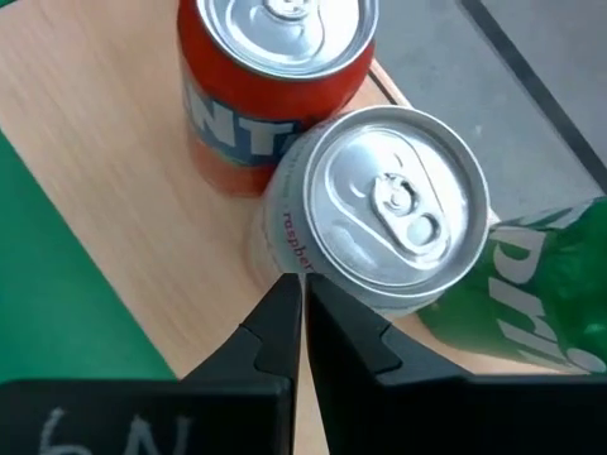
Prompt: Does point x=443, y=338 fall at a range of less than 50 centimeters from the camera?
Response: Yes

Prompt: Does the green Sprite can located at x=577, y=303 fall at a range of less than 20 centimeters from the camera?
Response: Yes

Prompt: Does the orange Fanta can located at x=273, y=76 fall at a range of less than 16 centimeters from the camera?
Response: Yes

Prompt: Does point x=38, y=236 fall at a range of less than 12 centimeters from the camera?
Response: No

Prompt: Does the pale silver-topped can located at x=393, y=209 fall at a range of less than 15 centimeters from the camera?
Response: Yes

